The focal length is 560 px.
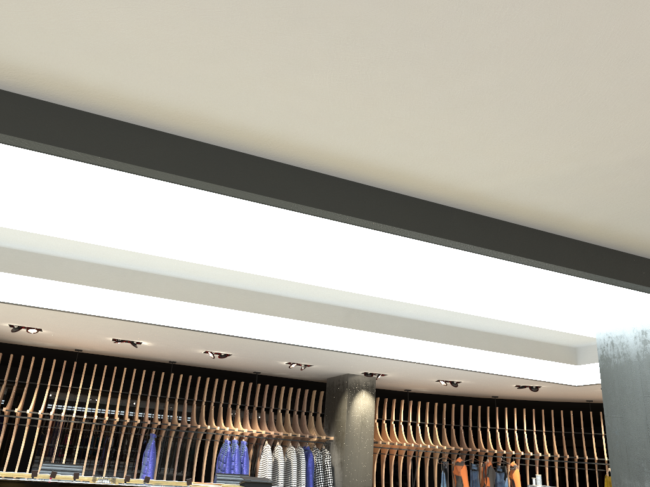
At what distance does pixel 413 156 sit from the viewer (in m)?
3.18

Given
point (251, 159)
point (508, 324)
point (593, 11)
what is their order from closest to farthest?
point (593, 11), point (251, 159), point (508, 324)

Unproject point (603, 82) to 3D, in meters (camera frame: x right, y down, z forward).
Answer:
(1.22, -0.67, 2.47)

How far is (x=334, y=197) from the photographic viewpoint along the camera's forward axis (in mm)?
3426

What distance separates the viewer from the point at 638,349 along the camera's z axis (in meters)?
5.16

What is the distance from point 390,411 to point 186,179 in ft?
60.4

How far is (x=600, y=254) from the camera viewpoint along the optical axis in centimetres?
418

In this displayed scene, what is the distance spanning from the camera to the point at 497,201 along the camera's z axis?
12.0ft

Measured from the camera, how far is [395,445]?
1245 centimetres

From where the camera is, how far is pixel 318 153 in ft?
10.6

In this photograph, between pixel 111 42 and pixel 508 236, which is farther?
pixel 508 236

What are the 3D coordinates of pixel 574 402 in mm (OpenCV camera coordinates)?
(6421, 4364, 14506)

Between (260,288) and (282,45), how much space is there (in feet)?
12.6

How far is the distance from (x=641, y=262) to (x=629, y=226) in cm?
65

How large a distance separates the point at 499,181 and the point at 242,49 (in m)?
1.77

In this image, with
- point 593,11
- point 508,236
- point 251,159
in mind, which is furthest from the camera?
point 508,236

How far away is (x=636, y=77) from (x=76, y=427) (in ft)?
57.6

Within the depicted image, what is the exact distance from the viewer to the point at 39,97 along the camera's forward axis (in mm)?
2889

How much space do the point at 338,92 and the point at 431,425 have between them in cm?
1973

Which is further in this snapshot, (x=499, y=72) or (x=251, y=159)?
(x=251, y=159)

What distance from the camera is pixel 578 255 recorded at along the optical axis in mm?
4093

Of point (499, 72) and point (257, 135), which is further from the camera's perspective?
point (257, 135)

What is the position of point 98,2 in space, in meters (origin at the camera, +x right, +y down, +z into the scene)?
(-0.90, -0.92, 2.23)
